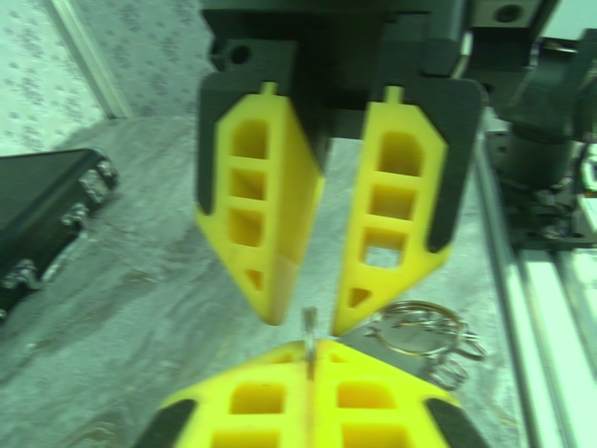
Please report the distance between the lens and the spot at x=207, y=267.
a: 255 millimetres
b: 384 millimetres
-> b
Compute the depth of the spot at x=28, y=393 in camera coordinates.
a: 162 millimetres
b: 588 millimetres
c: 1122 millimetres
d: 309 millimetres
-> d
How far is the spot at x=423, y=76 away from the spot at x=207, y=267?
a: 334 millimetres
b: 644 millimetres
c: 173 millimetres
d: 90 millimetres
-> a
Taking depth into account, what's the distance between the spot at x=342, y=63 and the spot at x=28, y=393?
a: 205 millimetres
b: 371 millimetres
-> b
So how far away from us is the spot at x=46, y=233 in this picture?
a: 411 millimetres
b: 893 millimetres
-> a
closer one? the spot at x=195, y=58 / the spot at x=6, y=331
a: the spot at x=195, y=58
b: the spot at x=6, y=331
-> b
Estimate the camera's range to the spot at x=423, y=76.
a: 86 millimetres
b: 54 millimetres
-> a
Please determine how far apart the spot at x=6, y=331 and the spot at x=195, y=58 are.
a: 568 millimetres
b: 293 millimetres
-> a
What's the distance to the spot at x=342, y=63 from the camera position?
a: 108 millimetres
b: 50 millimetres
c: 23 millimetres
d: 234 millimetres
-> a
